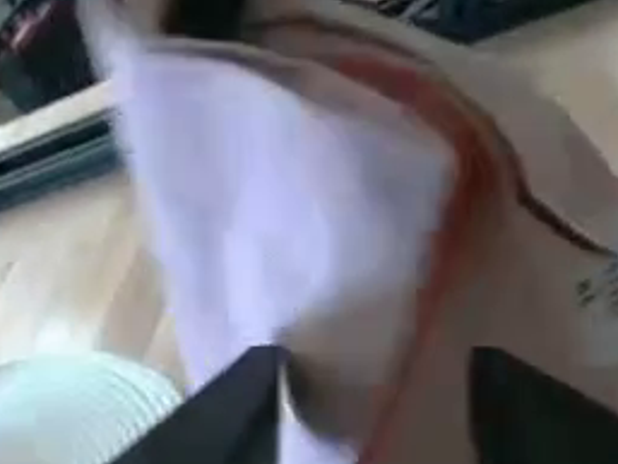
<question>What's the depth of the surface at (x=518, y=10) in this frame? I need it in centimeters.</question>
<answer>50.3 centimeters</answer>
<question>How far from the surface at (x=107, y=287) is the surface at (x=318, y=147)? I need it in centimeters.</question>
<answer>43.2 centimeters</answer>
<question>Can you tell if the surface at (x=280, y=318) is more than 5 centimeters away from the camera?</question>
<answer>yes</answer>
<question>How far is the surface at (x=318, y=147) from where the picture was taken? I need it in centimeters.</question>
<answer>10.1 centimeters</answer>
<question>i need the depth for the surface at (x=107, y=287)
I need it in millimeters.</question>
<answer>509 millimeters</answer>
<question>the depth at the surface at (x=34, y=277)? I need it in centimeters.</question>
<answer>57.0 centimeters</answer>
